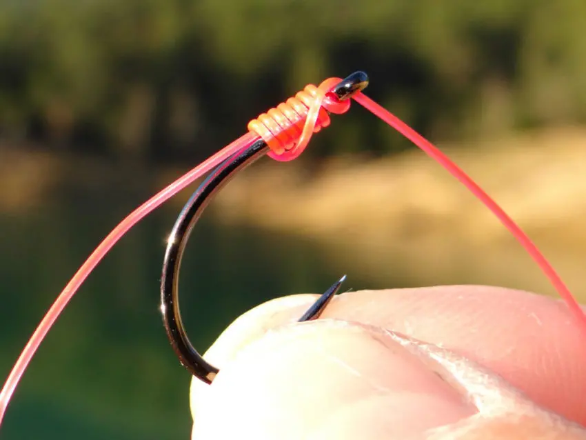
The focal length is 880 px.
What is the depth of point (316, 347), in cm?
7.1
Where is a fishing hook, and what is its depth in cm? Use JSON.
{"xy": [188, 226], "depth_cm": 8.0}
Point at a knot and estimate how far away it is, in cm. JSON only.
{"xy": [298, 120], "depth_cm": 7.6}
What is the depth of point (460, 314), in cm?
9.5
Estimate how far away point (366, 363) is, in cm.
7.0
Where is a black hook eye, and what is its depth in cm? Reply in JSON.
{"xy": [351, 85], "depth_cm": 7.5}
